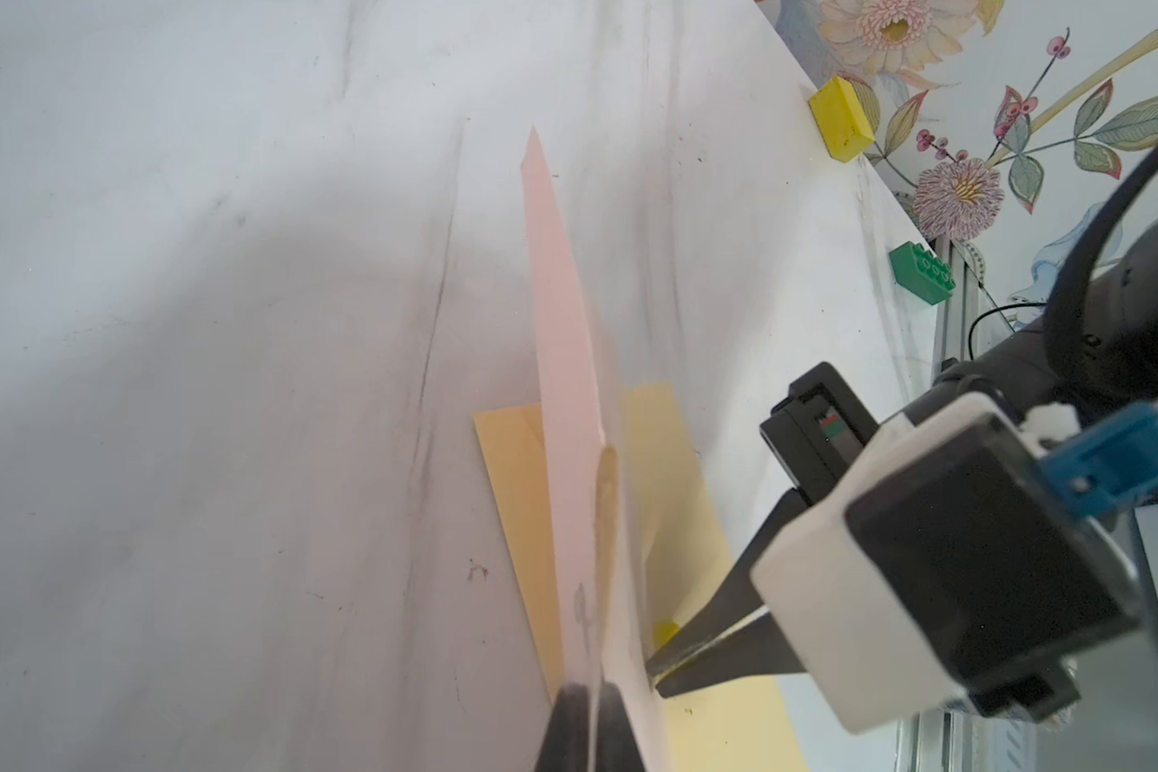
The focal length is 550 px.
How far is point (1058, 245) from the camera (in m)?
0.590
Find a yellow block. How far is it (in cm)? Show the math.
Location: (839, 112)
Opposite edges: (825, 83), (857, 155)
Apparent span = √((857 - 825)² + (155 - 83)²) = 79 px
Real span ≈ 6.7 cm
Distance = focal length · real span / apparent span = 550 · 6.7 / 79 = 46.6 cm
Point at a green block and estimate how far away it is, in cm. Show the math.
Location: (921, 273)
Opposite edges: (891, 252), (951, 293)
Apparent span = √((951 - 891)² + (293 - 252)²) = 73 px
Real span ≈ 6.7 cm
Distance = focal length · real span / apparent span = 550 · 6.7 / 73 = 50.5 cm
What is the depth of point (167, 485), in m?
0.146
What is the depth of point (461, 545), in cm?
18.6
